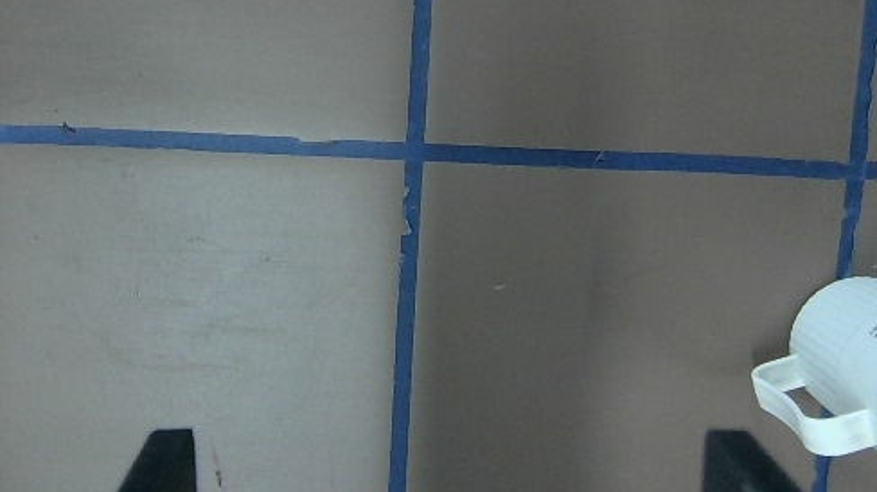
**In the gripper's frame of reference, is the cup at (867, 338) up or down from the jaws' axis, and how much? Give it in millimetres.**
58 mm down

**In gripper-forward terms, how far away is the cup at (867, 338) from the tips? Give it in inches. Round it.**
9 in

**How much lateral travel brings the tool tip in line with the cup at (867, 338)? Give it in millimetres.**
219 mm right

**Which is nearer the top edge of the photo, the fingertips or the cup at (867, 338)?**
the cup at (867, 338)

